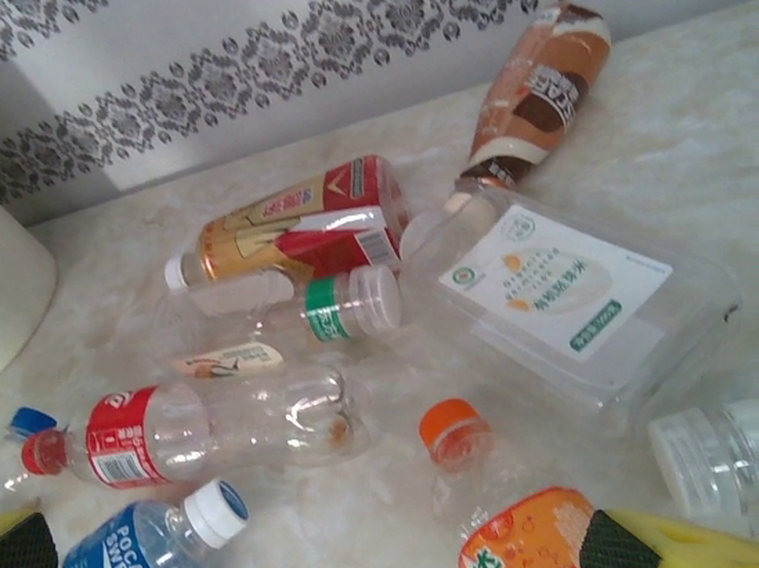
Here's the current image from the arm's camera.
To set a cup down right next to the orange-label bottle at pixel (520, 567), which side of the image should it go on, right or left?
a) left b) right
b) right

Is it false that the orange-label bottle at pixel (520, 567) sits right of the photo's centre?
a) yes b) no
b) no

